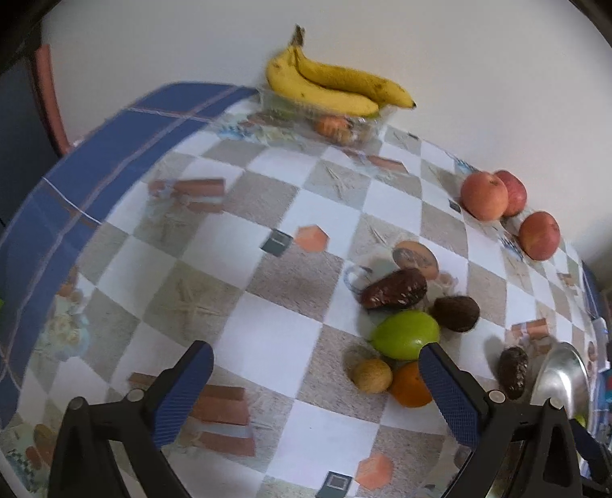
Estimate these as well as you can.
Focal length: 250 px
Of the bananas @ (x=335, y=84) and pixel (x=287, y=227), the camera is farther from the bananas @ (x=335, y=84).
Of pixel (x=278, y=186) and pixel (x=163, y=290), the camera is farther from pixel (x=278, y=186).
Of pixel (x=142, y=383) and pixel (x=410, y=134), the camera is farther from pixel (x=410, y=134).
Of pixel (x=354, y=399) and pixel (x=128, y=246), the camera is farther from pixel (x=128, y=246).
distance from the bananas @ (x=335, y=84) to pixel (x=287, y=227) is roughly 232 millimetres
The straight-line distance between pixel (x=163, y=290) and pixel (x=410, y=134) is 440 millimetres.
Measured point to point, pixel (x=128, y=246) and pixel (x=142, y=383) are 126 millimetres apart.
